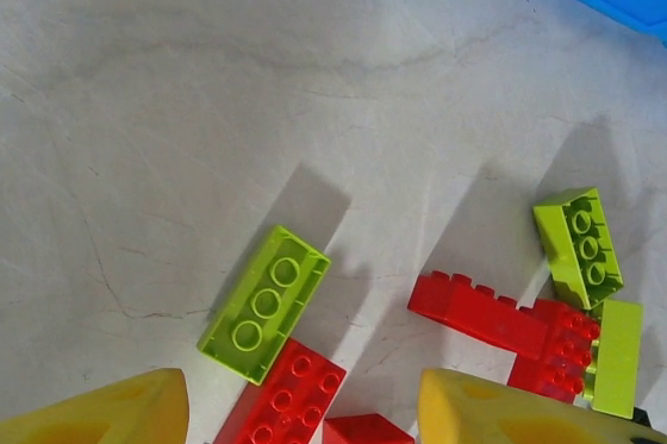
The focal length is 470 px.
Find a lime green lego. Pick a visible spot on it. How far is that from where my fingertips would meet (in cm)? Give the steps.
Where the fingertips would meet: at (302, 394), depth ≈ 9.3 cm
Lime green lego: at (248, 332), depth ≈ 20.2 cm
Forward = object depth - fingertip depth = 20.2 - 9.3 = 10.9 cm
Right of the fingertips ≈ -2.2 cm
Down from the fingertips ≈ 1.4 cm
Total distance = √(forward² + right² + down²) = √(10.9² + (-2.2)² + 1.4²) = 11.2 cm
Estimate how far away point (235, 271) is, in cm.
21.2
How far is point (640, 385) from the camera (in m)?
0.312
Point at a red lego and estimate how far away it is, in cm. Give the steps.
Position in the image: (263, 437)
Edge pixels: (239, 399), (310, 438)
Size in the image = √((310 - 239)² + (438 - 399)²) = 81 px
Actual size ≈ 3.5 cm
Depth = focal length × actual size / size in the image = 470 × 3.5 / 81 = 20.3 cm
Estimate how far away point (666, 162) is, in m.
0.326
